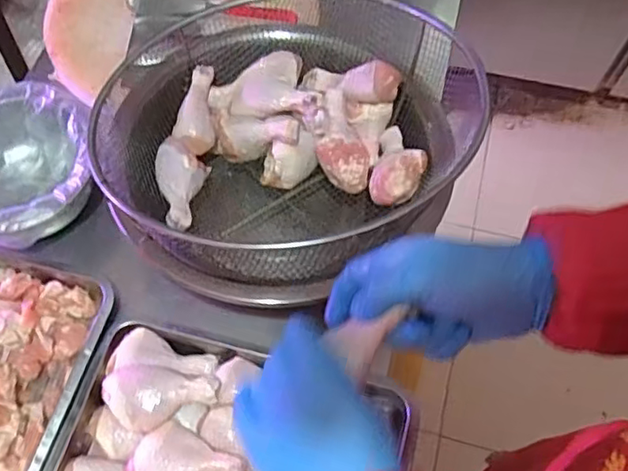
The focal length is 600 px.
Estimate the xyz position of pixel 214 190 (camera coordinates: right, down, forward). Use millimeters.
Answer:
(-137, -59, 806)

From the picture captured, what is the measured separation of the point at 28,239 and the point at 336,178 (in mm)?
365

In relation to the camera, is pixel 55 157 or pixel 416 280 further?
pixel 55 157

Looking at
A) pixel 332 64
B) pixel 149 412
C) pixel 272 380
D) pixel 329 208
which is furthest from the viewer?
pixel 332 64

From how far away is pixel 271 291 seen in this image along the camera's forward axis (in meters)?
0.583

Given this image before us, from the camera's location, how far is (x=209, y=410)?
59.0cm

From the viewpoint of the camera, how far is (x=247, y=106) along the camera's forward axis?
2.363 ft

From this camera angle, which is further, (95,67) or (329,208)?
(95,67)

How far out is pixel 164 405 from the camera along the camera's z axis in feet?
1.891

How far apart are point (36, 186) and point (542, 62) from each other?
59.11 inches

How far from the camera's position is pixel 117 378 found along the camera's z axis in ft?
1.908

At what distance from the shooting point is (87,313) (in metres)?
0.669

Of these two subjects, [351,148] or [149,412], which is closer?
[149,412]

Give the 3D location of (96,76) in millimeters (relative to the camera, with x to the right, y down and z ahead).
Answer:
(-310, -225, 841)

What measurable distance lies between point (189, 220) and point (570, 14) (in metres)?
1.407

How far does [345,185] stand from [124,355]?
12.14 inches

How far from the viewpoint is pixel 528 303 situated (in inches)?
15.72

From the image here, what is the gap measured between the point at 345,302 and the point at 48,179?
0.516 meters

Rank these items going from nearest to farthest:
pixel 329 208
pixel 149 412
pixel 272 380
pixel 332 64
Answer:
pixel 272 380, pixel 149 412, pixel 329 208, pixel 332 64

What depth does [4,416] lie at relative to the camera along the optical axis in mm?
571

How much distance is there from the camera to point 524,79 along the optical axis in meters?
1.877

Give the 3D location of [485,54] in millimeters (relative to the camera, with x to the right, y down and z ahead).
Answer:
(476, -508, 1825)

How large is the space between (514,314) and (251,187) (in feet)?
1.501
